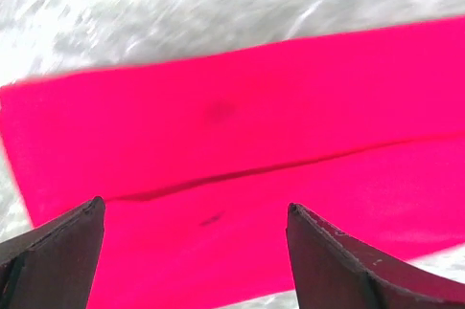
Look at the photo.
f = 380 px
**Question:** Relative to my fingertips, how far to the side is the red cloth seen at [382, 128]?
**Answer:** 14 cm to the right

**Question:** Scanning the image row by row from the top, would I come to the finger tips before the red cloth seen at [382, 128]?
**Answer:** no

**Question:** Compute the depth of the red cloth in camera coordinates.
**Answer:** 29 cm

